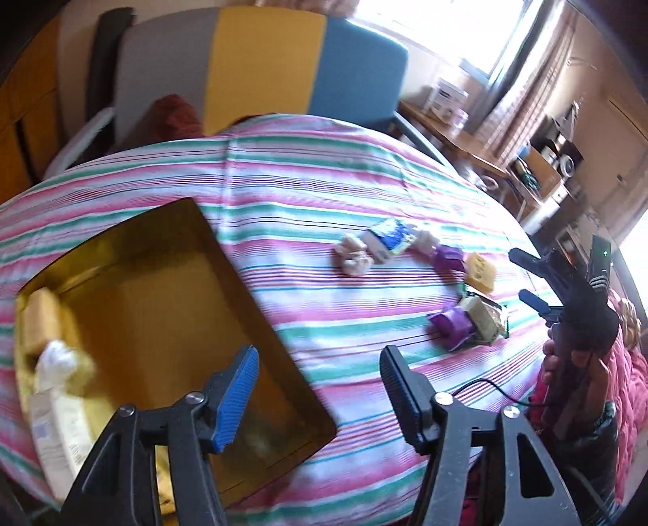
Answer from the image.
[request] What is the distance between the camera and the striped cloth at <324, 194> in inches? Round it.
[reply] 15
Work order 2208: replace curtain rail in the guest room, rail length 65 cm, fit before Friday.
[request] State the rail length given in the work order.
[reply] The rail length is 65 cm.
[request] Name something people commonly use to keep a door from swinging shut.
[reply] A doorstop
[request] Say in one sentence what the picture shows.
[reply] The picture shows a gripper's view of a gold tray and assorted small objects on a colourful striped cloth, with a person holding a black device at the right.
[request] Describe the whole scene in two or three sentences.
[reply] A gold tray holding a few items sits on a bed or table covered with a striped cloth, with several small packets and objects grouped to its right. Black gripper jaws reach in from the bottom edge, and a person at the right holds another black device. Behind are a grey, yellow and blue chair back and bright windows.
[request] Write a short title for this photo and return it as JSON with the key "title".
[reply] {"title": "Gold Tray and Small Items on a Striped Cloth"}
